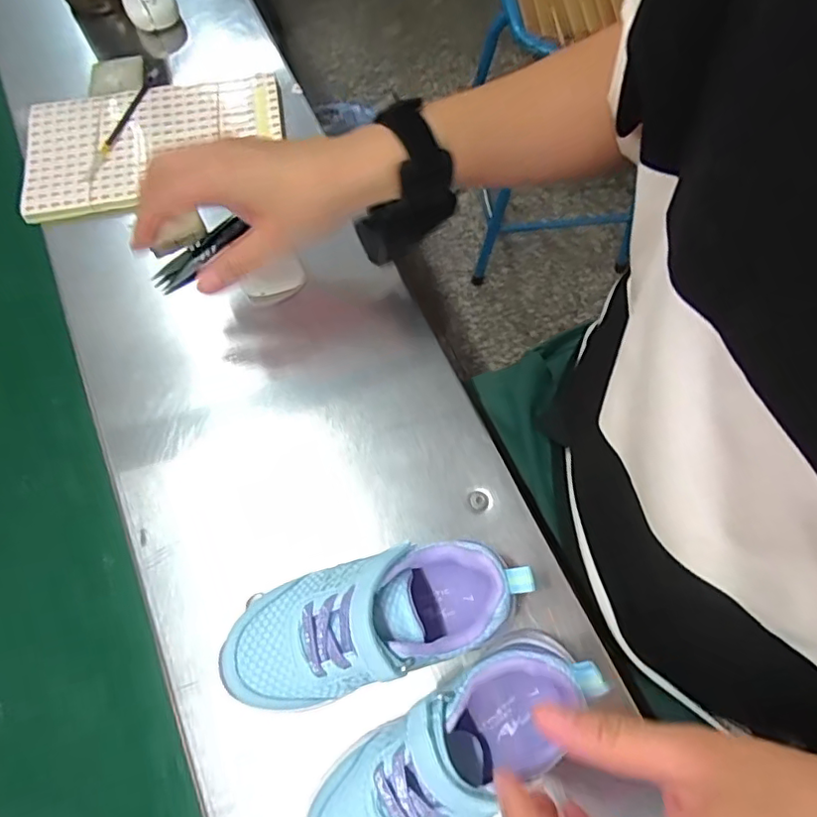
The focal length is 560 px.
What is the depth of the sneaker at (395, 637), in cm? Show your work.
Edges: (220, 677), (530, 567)
Real span parallel to the image plane ≈ 17.6 cm
Apparent span = √((530 - 220)² + (677 - 567)²) = 329 px
Distance from the camera = focal length · real span / apparent span = 560 · 17.6 / 329 = 30.0 cm
